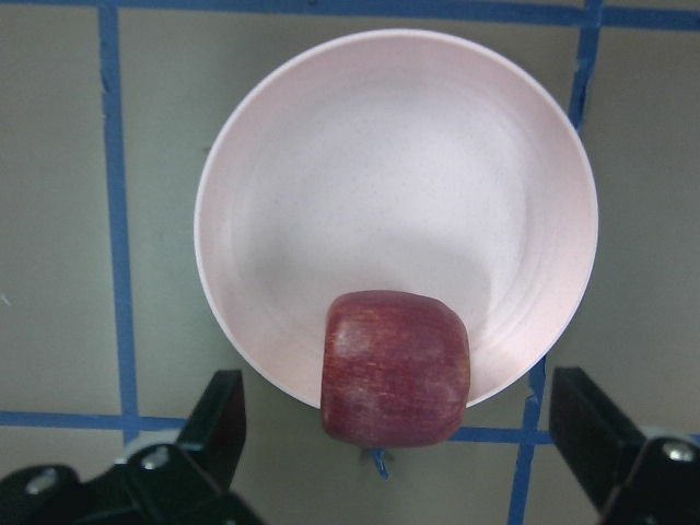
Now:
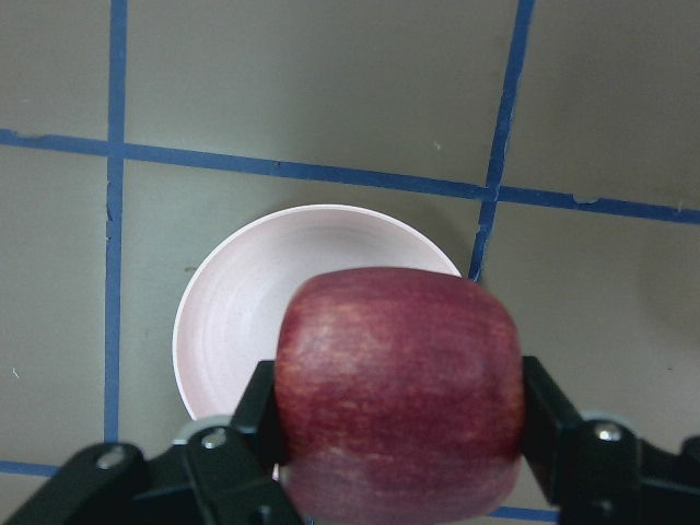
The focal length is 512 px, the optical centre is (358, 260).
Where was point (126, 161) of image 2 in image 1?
[121, 11]
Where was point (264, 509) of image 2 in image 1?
on the gripper
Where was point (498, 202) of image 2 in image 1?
[601, 29]
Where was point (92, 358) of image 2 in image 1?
[97, 274]
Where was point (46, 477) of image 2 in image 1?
[54, 429]
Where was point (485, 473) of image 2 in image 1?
moved
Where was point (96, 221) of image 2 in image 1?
[90, 93]
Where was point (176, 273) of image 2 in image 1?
[193, 156]
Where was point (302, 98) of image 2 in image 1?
out of view
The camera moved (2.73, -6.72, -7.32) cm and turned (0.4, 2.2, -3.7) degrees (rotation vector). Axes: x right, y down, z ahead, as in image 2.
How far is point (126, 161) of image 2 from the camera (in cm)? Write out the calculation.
In image 1: (121, 11)
Lens distortion: small
Corrected for the turn = (121, 11) rotated by (-0.4, -2.2, 3.7) degrees = (114, -5)
Parallax in y = -5 - 161 = -166 px
Pixels from centre = -5 - 260 = -265 px
Depth = (focal length × move down - pixels from centre × move ahead) / parallax = (512 × (-6.72) - (-265) × (-7.32)) / (-166) = (-3440.64 - 1939.8) / (-166) = -5380.44 / (-166) = 32.4 cm
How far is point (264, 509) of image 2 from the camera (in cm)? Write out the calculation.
In image 1: it moves with the camera, so can't triangulate
Estimated depth ≈ 7.7 cm
